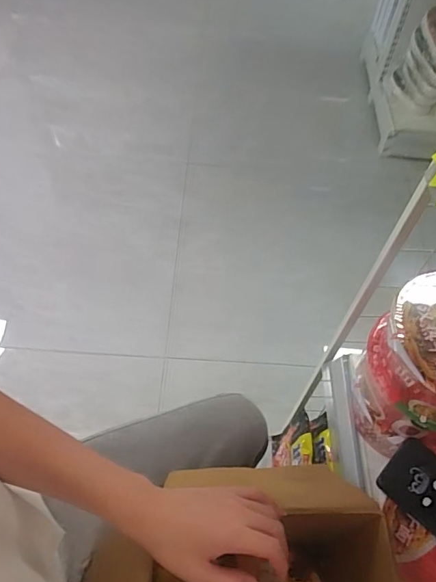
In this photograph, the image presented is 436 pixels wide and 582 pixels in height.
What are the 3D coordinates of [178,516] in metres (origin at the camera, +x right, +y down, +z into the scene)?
(-0.033, 0.190, 0.364)

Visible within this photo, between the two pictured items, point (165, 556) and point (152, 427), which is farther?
point (152, 427)

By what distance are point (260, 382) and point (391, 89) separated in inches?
51.56

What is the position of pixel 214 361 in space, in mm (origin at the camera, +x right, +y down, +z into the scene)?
(-9, 195, 1227)

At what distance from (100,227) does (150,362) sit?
59.9 cm

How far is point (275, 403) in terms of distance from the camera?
1.15 metres

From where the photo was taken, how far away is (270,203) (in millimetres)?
1715

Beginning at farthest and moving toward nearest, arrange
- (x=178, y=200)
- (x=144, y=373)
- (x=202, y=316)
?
(x=178, y=200) → (x=202, y=316) → (x=144, y=373)

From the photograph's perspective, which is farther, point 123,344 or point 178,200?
point 178,200

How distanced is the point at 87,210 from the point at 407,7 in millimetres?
1330

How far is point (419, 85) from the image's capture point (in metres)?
1.69

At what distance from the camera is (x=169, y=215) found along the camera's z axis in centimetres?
158.5

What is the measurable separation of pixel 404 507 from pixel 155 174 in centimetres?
155.1

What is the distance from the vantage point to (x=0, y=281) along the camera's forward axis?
1428 mm

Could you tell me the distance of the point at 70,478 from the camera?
36.4 cm

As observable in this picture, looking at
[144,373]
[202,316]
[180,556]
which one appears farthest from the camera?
[202,316]

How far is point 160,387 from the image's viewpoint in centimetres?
116.8

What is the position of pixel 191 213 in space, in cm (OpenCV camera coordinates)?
(-9.3, -25.8, 159.1)

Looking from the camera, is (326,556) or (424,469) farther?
(326,556)

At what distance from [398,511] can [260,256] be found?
3.677 ft

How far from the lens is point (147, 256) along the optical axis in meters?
1.48

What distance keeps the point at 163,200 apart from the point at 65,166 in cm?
46.9

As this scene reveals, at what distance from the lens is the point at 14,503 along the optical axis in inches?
15.06
